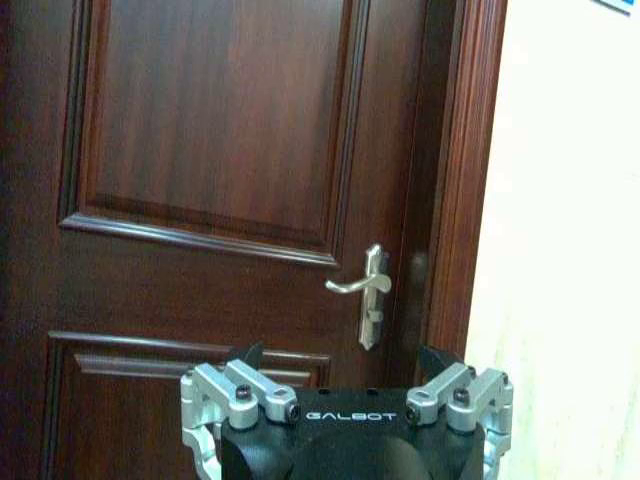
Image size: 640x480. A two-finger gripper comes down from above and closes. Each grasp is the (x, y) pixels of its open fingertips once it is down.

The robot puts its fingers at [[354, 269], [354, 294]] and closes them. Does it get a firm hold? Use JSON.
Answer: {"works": true}

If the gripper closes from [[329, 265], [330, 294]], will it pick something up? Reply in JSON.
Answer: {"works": false, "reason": "off_balance"}

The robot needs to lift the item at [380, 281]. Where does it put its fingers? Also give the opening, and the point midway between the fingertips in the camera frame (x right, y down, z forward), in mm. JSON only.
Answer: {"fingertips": [[353, 294], [354, 269]], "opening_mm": 34, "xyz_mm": [48, 52, 570]}

